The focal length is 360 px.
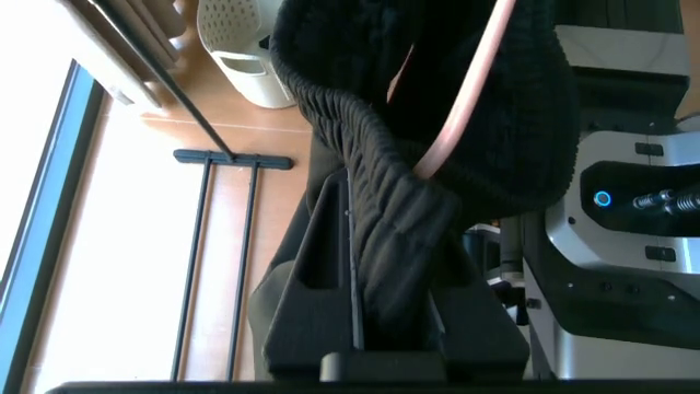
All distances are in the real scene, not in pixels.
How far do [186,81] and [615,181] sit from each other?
4.542 feet

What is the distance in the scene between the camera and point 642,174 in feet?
1.18

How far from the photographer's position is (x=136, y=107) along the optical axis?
4.313 ft

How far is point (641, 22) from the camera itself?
384 mm

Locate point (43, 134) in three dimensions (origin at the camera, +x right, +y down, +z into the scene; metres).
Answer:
(-1.049, -0.218, 1.219)

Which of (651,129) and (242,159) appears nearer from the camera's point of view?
(651,129)

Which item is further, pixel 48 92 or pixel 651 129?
pixel 48 92

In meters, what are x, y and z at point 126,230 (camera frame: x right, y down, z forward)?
(-0.752, 0.113, 1.208)

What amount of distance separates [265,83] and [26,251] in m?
0.94

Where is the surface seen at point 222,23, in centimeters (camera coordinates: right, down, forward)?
(-39.3, -55.1, 112.1)

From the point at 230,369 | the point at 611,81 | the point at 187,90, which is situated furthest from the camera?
the point at 187,90

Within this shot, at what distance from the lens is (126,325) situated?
3.743 ft

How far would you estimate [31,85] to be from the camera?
3.789ft

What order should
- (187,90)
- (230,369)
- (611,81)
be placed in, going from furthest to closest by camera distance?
1. (187,90)
2. (230,369)
3. (611,81)

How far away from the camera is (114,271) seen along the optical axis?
3.861 feet

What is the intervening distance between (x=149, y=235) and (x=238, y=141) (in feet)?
1.46

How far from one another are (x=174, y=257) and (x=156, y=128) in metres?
0.48

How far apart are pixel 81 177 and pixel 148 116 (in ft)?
1.03

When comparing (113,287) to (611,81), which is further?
(113,287)

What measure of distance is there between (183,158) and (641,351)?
4.243 ft

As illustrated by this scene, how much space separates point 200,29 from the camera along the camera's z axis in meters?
1.03

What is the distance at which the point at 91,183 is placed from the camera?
124.1 centimetres

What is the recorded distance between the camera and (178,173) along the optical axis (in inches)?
49.46
